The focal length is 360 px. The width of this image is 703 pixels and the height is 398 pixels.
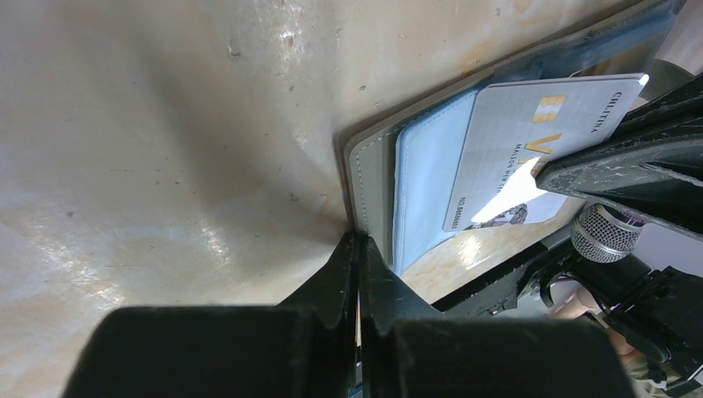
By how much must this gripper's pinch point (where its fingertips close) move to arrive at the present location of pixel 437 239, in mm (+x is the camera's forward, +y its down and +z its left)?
(35, 1, -41)

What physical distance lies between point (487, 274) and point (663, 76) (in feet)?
0.664

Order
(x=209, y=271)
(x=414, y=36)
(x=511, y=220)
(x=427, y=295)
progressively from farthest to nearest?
(x=427, y=295), (x=511, y=220), (x=209, y=271), (x=414, y=36)

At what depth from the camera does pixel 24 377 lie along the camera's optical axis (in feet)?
0.351

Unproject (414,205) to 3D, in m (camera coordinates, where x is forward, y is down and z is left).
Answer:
(0.143, 0.002, -0.023)

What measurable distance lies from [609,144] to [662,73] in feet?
0.295

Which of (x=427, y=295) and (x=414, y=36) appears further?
(x=427, y=295)

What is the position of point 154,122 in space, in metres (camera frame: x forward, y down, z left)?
(0.076, -0.016, 0.043)

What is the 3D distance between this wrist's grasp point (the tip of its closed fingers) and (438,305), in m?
0.189

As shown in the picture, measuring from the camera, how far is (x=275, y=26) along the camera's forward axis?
0.248ft

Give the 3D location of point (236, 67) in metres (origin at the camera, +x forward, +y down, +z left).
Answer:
(0.077, -0.028, 0.026)

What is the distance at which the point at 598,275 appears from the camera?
0.386 meters

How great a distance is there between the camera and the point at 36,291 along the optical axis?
89 millimetres

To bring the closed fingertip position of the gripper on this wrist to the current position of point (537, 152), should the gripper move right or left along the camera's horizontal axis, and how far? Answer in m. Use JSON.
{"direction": "right", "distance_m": 0.072}

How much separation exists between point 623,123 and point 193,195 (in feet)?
0.500

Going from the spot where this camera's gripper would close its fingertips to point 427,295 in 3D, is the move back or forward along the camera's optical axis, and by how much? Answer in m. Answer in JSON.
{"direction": "forward", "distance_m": 0.112}

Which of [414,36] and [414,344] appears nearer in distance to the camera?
[414,344]

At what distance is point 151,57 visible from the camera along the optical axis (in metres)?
0.067

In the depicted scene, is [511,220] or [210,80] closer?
[210,80]

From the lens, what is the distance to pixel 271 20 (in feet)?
0.244

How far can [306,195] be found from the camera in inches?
4.63

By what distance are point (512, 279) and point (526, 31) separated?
304 millimetres

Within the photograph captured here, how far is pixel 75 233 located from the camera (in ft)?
0.274

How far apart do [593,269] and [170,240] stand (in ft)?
1.411

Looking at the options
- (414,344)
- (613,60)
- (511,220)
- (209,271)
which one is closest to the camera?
(414,344)

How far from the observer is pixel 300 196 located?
0.380 ft
